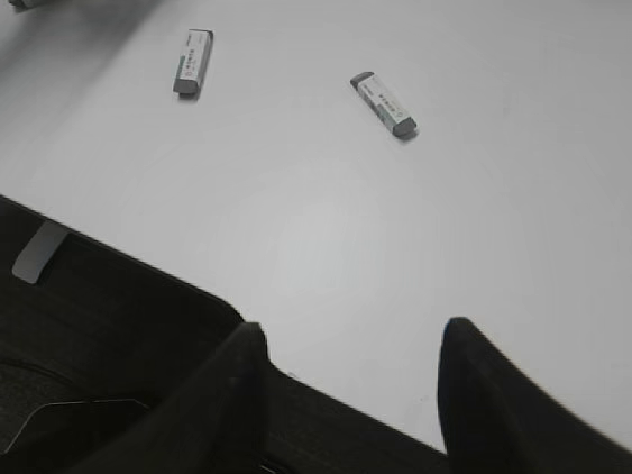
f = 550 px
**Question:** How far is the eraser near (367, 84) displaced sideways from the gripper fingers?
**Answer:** right 1.4 centimeters

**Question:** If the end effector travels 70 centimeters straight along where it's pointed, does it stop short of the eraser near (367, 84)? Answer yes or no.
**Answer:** no

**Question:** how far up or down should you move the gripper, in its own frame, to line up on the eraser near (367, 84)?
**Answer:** up 1.7 centimeters

